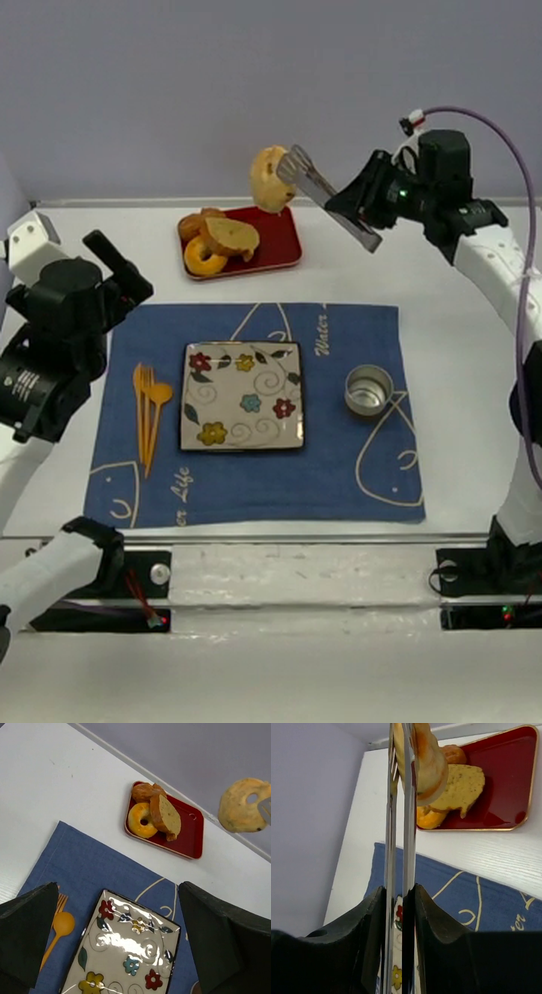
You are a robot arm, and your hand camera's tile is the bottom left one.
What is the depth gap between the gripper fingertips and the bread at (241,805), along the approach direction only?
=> 274mm
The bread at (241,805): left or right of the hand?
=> right
